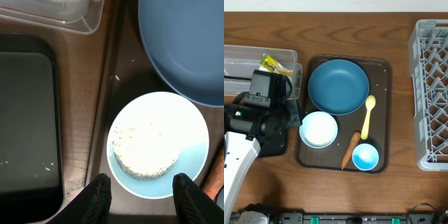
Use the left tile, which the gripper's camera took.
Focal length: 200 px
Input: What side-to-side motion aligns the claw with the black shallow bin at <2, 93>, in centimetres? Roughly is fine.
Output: Left: 15 cm.
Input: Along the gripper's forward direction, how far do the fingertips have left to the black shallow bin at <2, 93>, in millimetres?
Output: 135 mm.
